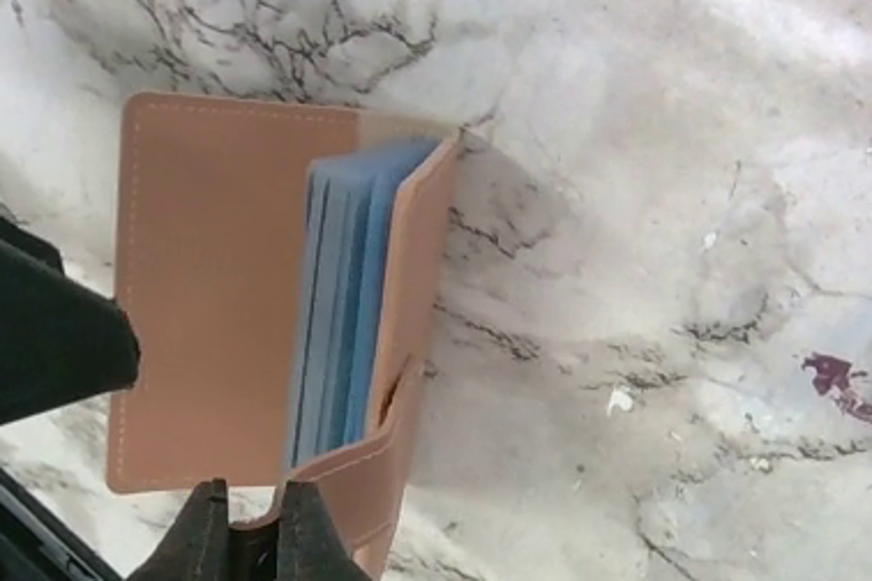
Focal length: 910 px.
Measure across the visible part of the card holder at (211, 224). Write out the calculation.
Physical span ≈ 10.5 cm
Edge pixels: (238, 484), (295, 106)
Span in the image = √((295 − 238)² + (484 − 106)²) = 382 px
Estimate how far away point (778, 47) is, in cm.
18.7
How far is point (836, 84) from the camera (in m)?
0.18
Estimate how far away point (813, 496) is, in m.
0.21
